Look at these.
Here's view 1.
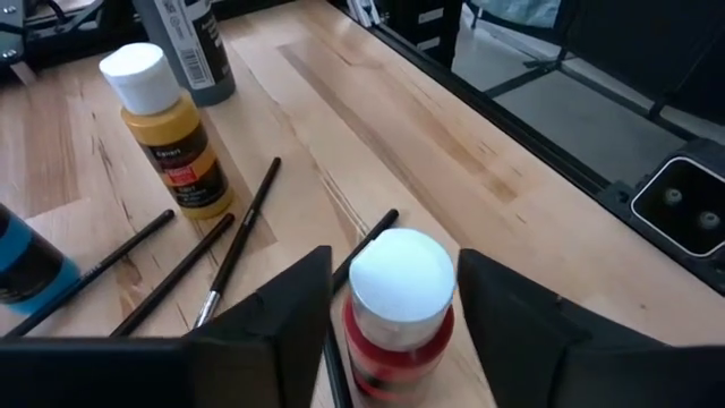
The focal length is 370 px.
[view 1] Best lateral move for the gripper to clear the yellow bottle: right.
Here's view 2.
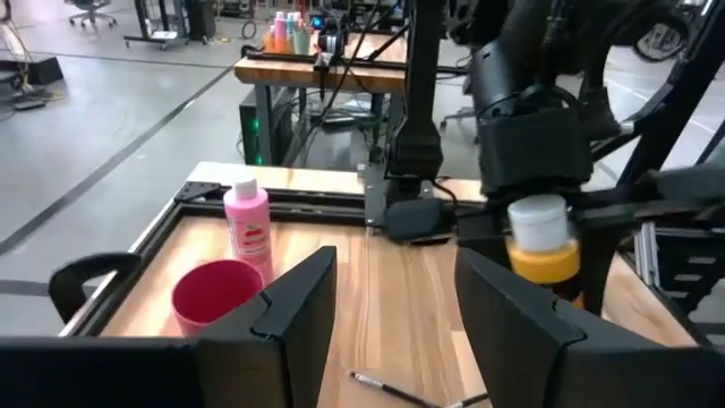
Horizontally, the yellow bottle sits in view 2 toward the right.
